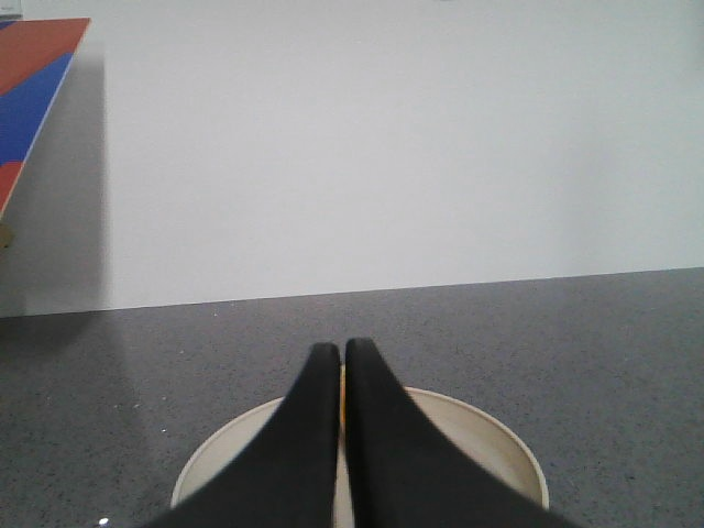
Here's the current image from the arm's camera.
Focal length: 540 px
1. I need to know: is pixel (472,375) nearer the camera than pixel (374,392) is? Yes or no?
No
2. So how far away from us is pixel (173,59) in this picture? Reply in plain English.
Pixel (173,59) is at a depth of 63.0 cm.
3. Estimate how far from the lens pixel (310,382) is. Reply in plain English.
The depth of pixel (310,382) is 9.5 cm.
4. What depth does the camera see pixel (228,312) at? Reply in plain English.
From the lens, pixel (228,312) is about 61.8 cm away.
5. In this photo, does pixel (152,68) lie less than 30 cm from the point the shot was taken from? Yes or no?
No
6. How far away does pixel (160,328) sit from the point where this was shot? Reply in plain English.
From the lens, pixel (160,328) is about 57.9 cm away.
